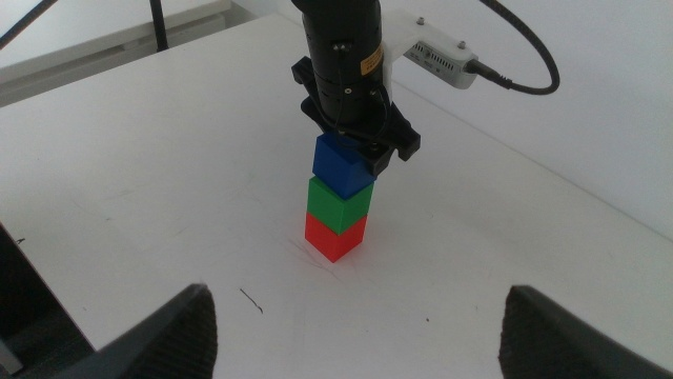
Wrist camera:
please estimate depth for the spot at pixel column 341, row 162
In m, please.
0.450
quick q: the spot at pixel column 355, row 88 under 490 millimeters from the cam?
Yes
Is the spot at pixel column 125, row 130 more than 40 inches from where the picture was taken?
No
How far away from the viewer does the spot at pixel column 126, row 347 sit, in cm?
8.2
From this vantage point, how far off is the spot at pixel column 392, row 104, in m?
0.383
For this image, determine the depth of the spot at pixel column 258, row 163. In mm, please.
661
